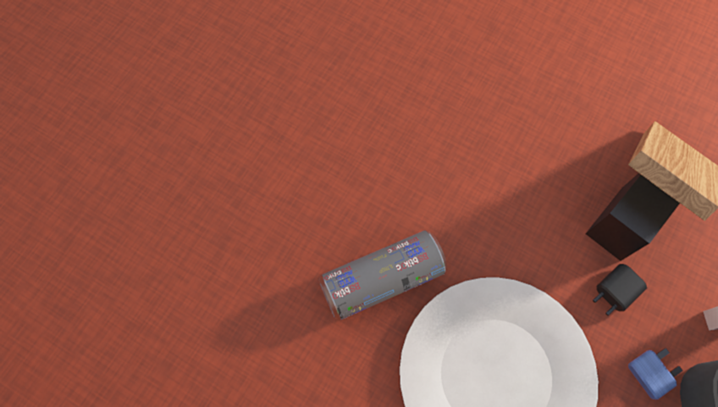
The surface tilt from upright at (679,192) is 44 degrees.
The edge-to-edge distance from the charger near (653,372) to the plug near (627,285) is 5 centimeters.
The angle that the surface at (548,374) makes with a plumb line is 88 degrees.
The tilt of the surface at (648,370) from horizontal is 0 degrees.
